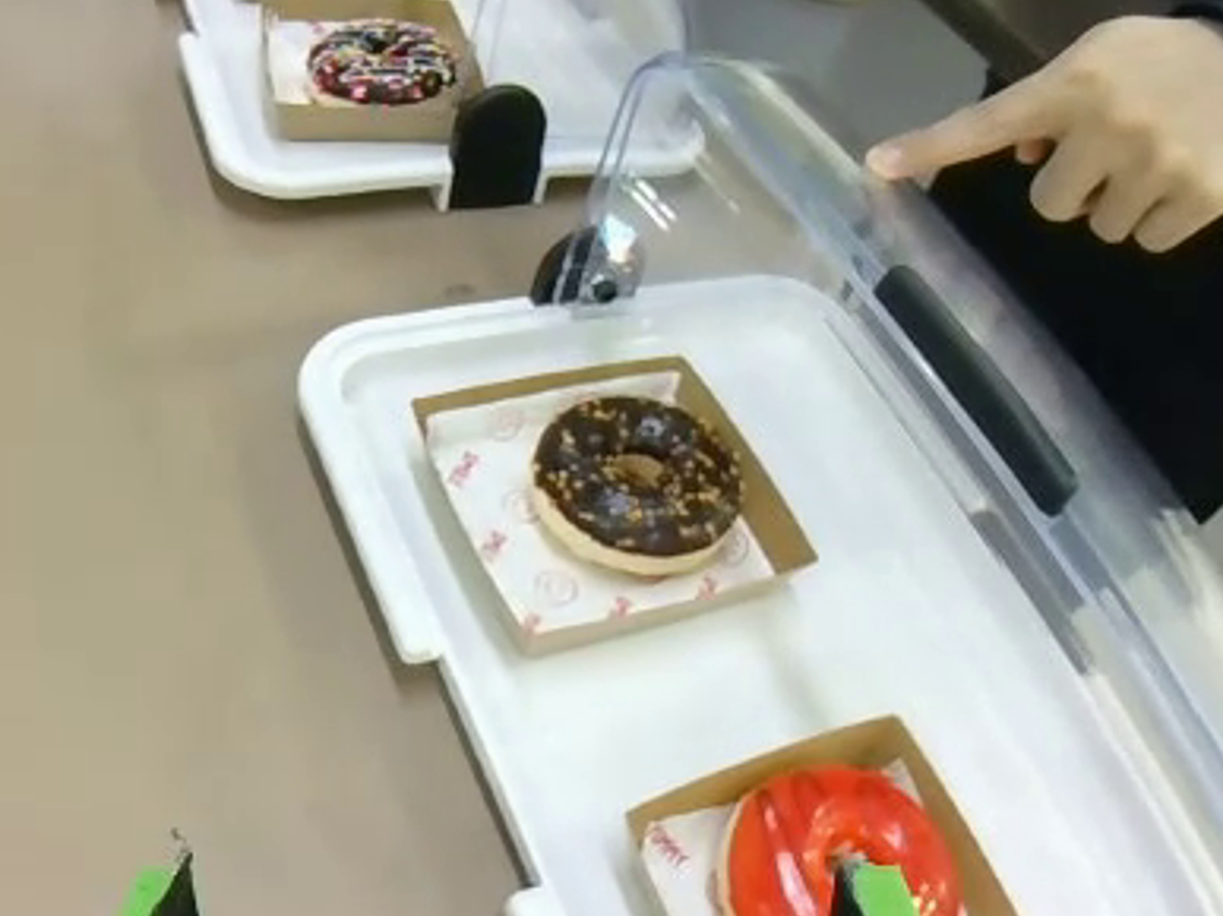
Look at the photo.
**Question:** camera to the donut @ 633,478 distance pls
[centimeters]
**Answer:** The camera is separated from the donut @ 633,478 by 50.0 cm.

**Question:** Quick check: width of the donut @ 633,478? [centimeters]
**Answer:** Width-wise, the donut @ 633,478 comes in at 9.3 cm.

